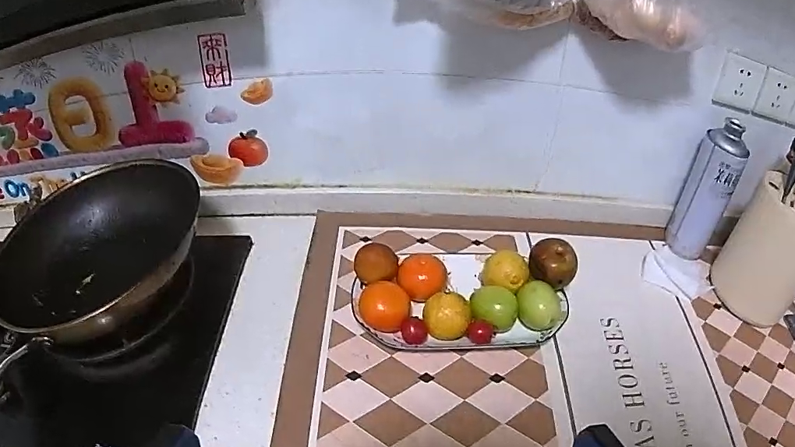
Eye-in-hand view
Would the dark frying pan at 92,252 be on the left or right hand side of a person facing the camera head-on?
right
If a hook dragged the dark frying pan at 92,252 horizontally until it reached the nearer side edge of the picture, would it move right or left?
left
